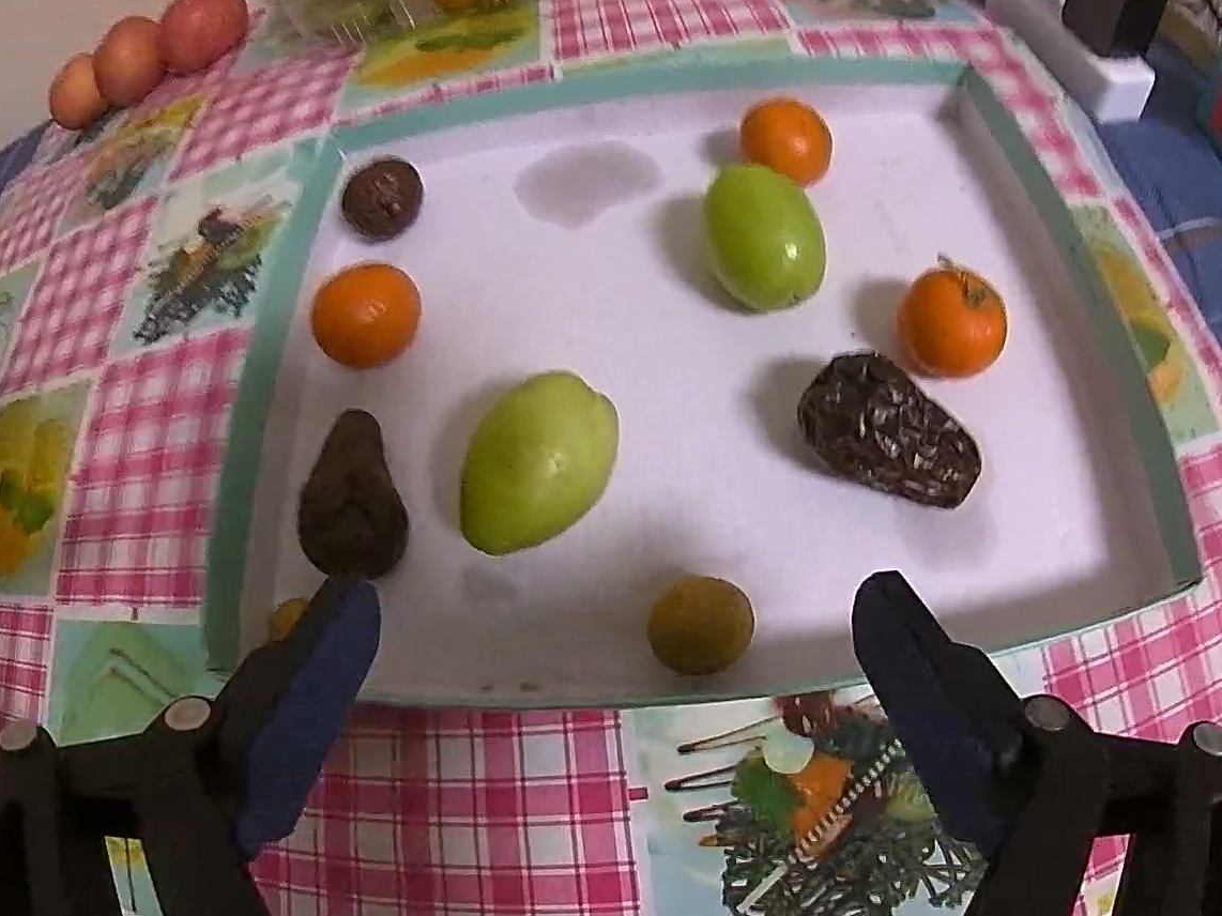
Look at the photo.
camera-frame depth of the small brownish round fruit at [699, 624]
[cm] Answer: 15.5 centimetres
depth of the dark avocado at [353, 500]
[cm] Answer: 17.5 centimetres
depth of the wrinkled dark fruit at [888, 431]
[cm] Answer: 16.0 centimetres
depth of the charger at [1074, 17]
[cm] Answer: 24.0 centimetres
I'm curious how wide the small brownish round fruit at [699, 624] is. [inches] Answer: 1.1 inches
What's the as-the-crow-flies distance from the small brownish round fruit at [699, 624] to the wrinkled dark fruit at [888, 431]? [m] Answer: 0.069 metres
